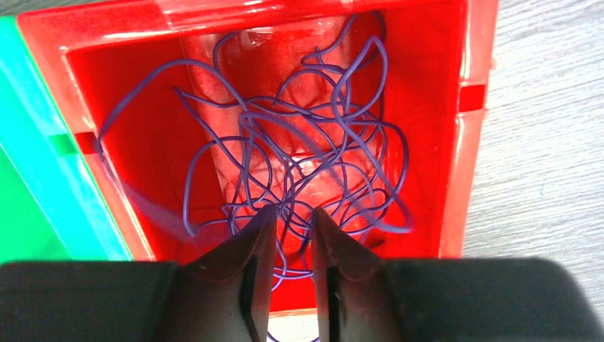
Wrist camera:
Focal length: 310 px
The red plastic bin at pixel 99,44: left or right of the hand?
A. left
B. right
A.
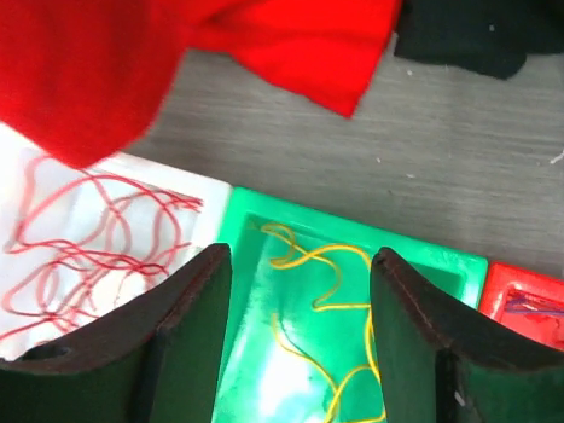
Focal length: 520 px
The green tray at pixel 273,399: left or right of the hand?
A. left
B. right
A.
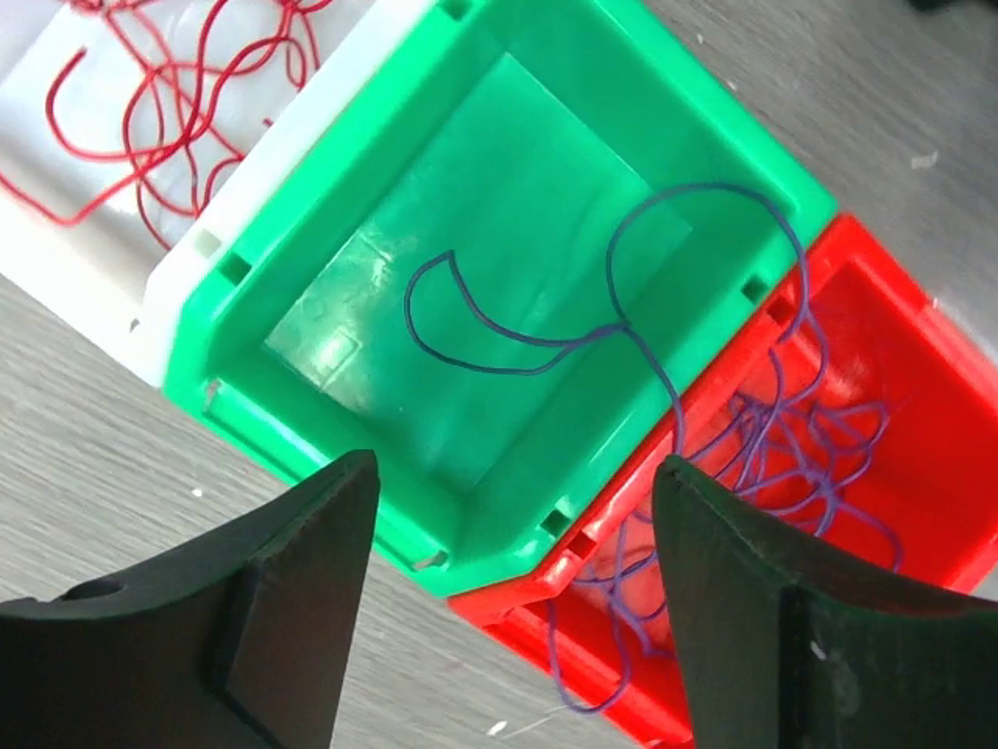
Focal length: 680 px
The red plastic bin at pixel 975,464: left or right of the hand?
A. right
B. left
A.
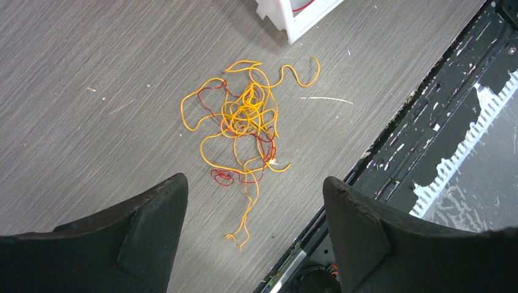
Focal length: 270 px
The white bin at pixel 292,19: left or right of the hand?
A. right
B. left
A.
